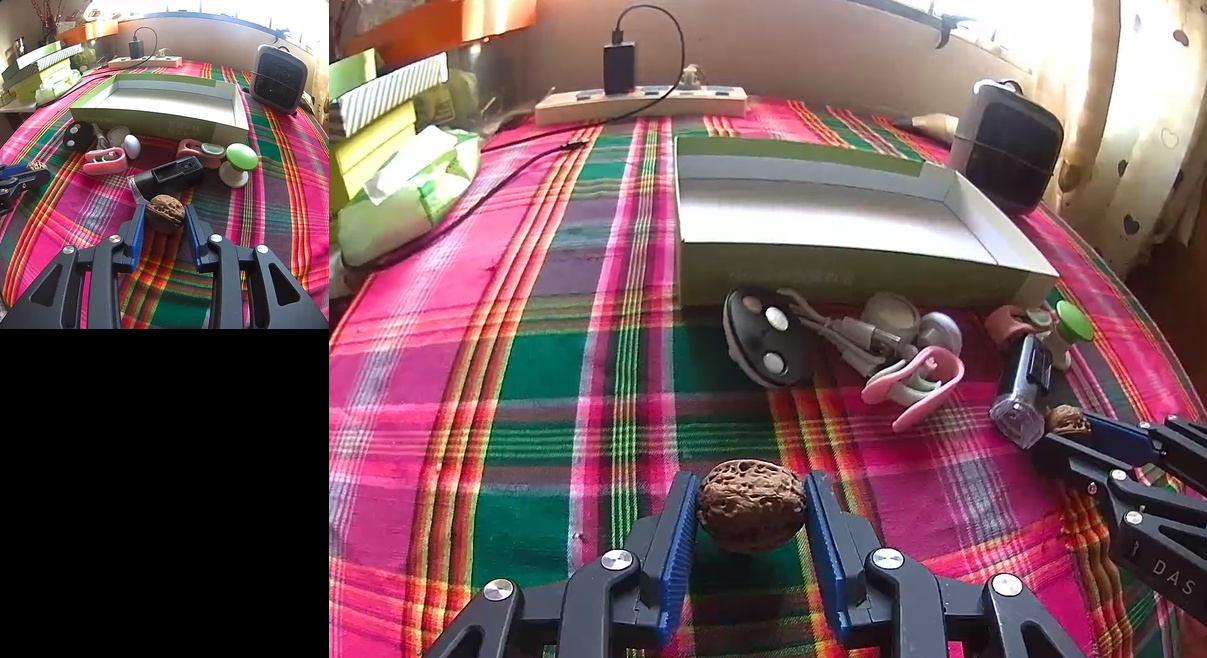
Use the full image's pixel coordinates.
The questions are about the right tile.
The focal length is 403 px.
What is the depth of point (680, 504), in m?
0.097
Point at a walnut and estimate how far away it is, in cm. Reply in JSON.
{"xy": [751, 505], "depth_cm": 9.9}
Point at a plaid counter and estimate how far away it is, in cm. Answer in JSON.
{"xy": [522, 394], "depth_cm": 14.6}
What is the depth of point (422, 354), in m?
0.149
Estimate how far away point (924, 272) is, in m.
0.185
